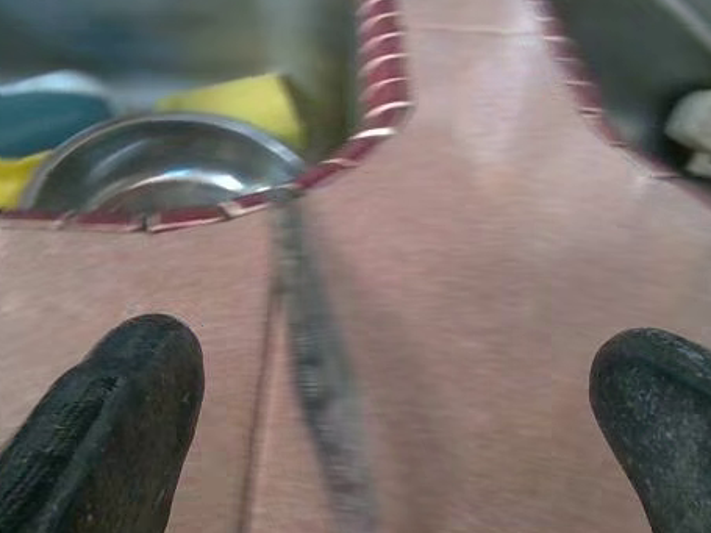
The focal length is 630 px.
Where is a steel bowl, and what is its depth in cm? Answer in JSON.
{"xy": [152, 161], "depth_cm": 31.9}
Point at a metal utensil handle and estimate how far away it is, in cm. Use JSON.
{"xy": [325, 380], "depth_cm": 13.2}
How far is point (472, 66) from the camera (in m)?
0.237
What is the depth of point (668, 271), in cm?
16.3
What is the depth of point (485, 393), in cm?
13.3
